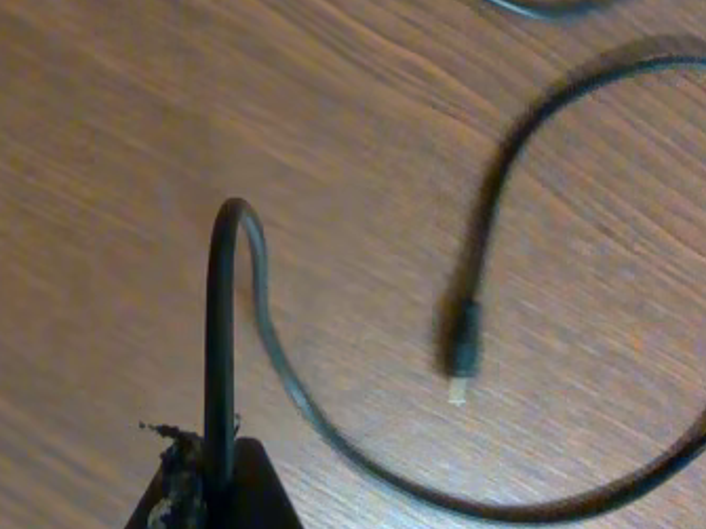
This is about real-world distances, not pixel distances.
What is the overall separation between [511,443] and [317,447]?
0.061 metres

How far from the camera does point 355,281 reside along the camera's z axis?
19.7cm

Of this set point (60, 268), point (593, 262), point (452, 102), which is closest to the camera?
point (60, 268)

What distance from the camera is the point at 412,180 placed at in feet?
0.644

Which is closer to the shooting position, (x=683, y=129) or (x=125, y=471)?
(x=125, y=471)

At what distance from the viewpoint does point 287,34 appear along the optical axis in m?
0.178

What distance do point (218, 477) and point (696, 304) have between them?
0.196 metres

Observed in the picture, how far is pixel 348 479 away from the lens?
207mm

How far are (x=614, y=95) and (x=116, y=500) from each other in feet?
0.601

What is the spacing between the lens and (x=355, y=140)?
18.9cm

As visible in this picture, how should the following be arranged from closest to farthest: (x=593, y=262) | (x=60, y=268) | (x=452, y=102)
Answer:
(x=60, y=268), (x=452, y=102), (x=593, y=262)

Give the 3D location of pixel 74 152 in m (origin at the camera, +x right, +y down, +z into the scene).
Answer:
(-0.071, -0.029, 0.166)

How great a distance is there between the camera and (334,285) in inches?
7.67

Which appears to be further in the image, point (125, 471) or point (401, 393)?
point (401, 393)

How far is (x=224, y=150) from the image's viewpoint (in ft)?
0.585

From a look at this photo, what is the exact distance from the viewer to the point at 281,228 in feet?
0.614

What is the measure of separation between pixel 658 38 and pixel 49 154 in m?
0.175

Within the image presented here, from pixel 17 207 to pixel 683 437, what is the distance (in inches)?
8.46

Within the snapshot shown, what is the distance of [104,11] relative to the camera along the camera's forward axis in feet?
0.533

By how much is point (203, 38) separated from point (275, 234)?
0.182 feet

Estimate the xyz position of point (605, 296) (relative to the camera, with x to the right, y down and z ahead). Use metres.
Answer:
(0.074, 0.009, 0.222)

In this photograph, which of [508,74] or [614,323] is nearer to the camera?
[508,74]

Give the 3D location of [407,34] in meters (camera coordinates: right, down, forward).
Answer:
(0.014, -0.062, 0.189)
